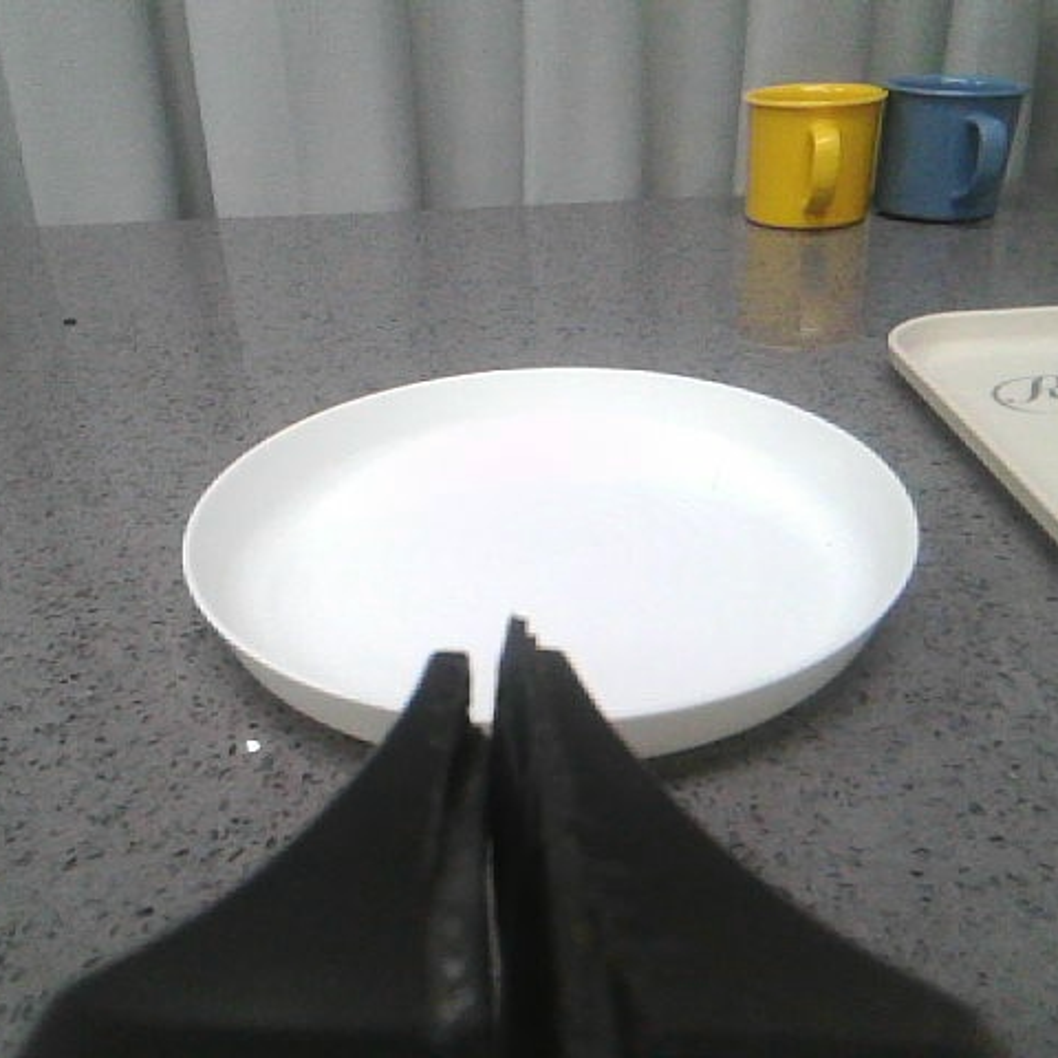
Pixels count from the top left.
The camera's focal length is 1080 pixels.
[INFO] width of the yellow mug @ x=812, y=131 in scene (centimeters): 6.5
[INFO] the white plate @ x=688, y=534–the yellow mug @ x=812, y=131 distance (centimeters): 35.2
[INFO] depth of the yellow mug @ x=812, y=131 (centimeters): 56.8
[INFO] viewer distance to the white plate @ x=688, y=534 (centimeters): 29.8
